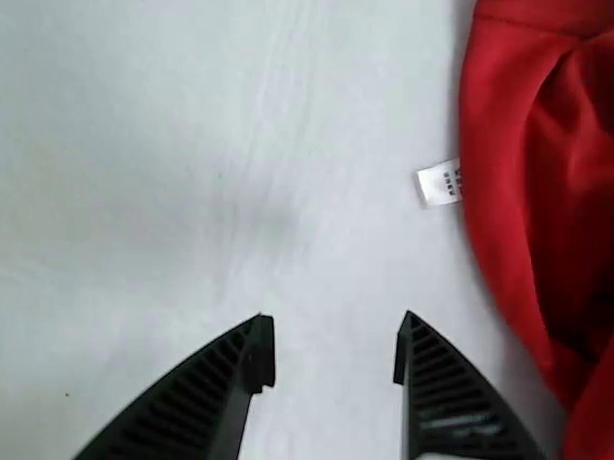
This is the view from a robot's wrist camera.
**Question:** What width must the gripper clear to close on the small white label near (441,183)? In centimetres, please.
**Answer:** around 1.6cm

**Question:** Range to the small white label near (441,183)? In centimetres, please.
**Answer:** around 18.5cm

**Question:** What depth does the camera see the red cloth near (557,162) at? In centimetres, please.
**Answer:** around 18.0cm

